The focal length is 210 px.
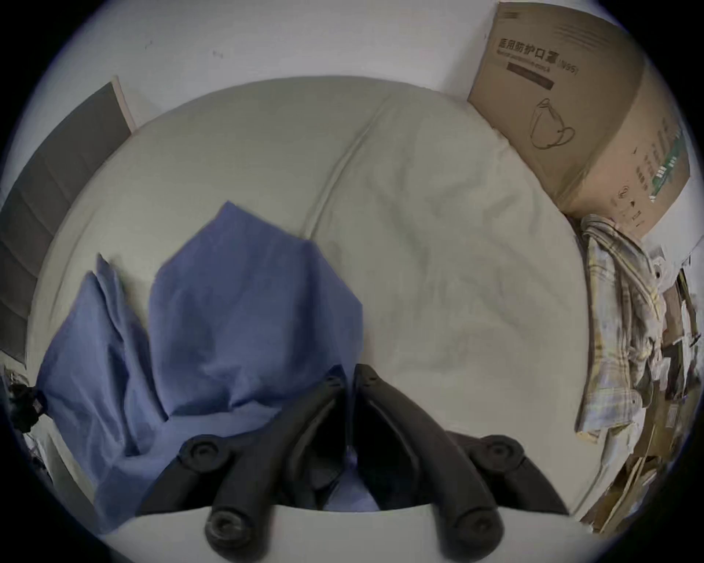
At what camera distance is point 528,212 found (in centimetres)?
21.5

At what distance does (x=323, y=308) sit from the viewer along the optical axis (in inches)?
5.50

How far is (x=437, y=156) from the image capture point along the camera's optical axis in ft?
0.786

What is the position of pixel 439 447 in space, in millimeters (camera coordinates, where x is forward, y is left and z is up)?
(46, -26, -50)

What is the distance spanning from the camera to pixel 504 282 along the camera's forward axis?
0.162 metres

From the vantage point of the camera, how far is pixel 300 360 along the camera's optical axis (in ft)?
0.409

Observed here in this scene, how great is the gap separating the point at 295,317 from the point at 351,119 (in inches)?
12.69

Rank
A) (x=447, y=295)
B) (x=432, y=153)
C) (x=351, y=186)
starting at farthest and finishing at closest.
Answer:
1. (x=432, y=153)
2. (x=351, y=186)
3. (x=447, y=295)

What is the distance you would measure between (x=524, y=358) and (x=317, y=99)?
0.535m

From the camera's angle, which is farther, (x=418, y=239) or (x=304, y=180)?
(x=304, y=180)

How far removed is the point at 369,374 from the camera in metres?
0.094

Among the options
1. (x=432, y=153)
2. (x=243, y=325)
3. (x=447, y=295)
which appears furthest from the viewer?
(x=432, y=153)

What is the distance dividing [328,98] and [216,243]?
1.318 ft

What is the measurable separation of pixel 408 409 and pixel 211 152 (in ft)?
1.227

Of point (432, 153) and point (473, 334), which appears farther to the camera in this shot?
point (432, 153)

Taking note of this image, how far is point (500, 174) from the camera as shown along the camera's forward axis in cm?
24.6

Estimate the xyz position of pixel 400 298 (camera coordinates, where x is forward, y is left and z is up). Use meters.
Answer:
(0.149, -0.035, -0.012)

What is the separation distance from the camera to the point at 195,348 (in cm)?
11.7

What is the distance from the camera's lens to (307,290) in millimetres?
143

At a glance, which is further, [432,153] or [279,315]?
[432,153]

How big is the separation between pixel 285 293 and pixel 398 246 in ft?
0.317

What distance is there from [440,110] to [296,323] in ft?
1.791

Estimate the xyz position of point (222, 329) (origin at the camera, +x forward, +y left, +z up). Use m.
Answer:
(0.126, 0.092, -0.034)
